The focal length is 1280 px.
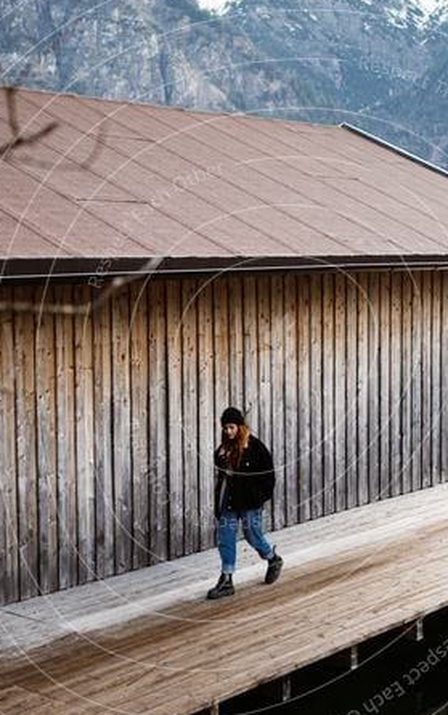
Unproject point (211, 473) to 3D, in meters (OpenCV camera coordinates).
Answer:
(-0.12, 1.11, 12.27)

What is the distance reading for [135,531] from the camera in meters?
11.5

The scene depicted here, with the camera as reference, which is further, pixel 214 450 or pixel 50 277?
pixel 214 450

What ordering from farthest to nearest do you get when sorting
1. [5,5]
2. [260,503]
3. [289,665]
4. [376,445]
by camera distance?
[5,5], [376,445], [260,503], [289,665]

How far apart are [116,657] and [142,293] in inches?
140

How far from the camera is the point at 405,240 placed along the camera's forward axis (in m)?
13.3

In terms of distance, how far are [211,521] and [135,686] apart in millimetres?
3827

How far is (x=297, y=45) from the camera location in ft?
148

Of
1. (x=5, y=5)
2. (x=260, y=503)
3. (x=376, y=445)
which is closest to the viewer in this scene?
(x=260, y=503)

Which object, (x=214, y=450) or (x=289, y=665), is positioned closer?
(x=289, y=665)

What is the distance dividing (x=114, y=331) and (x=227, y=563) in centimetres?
224

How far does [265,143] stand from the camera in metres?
15.4

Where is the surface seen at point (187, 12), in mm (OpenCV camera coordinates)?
(-1493, -14082, 52974)

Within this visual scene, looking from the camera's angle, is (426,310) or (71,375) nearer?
(71,375)

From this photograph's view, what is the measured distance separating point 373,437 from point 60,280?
522cm

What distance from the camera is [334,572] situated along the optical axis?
11509 mm

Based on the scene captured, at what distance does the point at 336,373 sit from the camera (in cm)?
1385

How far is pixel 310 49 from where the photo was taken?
1701 inches

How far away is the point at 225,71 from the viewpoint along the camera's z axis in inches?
1481

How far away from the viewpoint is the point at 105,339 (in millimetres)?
11093

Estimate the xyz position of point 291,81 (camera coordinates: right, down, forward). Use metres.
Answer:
(1.61, -6.55, 30.63)

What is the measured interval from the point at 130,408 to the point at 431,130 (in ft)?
165

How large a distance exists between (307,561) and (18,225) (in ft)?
14.2
